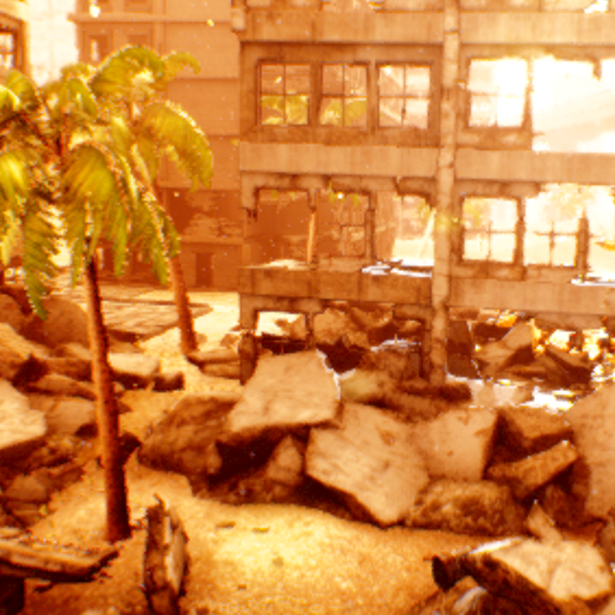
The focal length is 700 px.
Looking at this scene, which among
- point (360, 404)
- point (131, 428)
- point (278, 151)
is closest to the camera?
point (360, 404)

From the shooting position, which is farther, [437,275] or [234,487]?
[437,275]

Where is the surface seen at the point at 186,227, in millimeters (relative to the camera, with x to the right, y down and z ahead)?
(-7308, -5142, 45895)

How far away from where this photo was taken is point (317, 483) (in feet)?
44.2

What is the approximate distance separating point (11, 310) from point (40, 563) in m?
12.1

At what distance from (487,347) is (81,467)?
12.1 meters

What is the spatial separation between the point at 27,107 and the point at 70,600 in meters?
7.99

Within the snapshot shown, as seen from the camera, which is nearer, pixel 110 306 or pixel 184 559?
pixel 184 559

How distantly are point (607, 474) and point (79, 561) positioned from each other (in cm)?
952

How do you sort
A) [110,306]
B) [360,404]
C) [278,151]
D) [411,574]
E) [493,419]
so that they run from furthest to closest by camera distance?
1. [110,306]
2. [278,151]
3. [360,404]
4. [493,419]
5. [411,574]

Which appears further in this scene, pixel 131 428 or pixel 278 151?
pixel 131 428

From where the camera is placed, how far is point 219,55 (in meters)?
40.5

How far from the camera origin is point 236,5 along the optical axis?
16509 mm

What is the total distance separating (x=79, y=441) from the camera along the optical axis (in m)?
18.0

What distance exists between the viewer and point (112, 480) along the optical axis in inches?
512

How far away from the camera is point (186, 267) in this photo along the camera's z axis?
43.2 meters

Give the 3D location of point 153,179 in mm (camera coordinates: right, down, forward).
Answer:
(-5096, -4458, 25076)

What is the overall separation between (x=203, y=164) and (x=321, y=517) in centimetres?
1545

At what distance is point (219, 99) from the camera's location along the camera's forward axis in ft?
134

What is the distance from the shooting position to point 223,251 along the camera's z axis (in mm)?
42411

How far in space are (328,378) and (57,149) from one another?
7172mm

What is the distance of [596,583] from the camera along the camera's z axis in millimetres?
8574

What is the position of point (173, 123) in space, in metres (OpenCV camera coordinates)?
(-4.44, -6.44, 25.00)
